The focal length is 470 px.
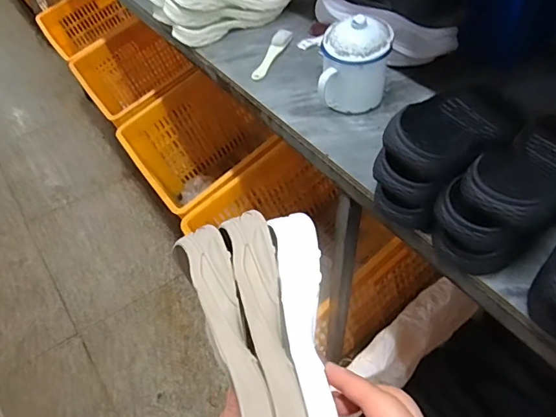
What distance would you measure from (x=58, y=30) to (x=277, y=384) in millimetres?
2280

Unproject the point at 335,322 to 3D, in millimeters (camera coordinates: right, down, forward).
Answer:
(119, 235, 964)

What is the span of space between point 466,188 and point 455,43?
0.395m

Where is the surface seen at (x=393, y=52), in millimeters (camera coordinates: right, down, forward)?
(199, -268, 802)

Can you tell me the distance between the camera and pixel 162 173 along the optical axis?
1.712m

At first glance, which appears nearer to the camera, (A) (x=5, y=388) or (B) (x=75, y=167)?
(A) (x=5, y=388)

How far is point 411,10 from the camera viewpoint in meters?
0.787

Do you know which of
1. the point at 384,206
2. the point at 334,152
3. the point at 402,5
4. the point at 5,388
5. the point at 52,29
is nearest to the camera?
the point at 384,206

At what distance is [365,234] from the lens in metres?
1.430

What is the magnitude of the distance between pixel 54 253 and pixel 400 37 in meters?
1.551

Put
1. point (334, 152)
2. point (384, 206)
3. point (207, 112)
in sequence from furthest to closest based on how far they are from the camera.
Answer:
1. point (207, 112)
2. point (334, 152)
3. point (384, 206)

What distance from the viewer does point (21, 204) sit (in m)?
1.980

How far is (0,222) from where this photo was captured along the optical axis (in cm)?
190.6

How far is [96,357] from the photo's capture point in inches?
59.58

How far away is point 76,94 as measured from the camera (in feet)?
8.385

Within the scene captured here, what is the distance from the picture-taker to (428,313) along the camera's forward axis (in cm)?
93.9

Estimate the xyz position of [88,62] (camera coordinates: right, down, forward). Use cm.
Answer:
(-77.6, -60.0, 191.3)

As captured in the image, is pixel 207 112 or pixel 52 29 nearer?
pixel 207 112

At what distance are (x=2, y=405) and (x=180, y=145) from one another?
3.311 ft

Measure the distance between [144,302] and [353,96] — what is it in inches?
46.04

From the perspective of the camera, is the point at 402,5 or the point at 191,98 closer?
the point at 402,5

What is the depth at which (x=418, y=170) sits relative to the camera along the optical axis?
0.522 m

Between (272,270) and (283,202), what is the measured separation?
3.718 ft
